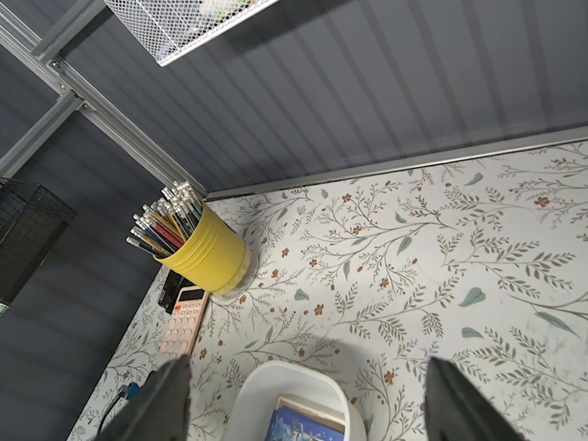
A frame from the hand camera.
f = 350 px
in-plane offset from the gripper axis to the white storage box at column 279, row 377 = Left 0.042 meters, down 0.306 meters.
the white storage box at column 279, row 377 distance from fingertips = 0.380 meters.
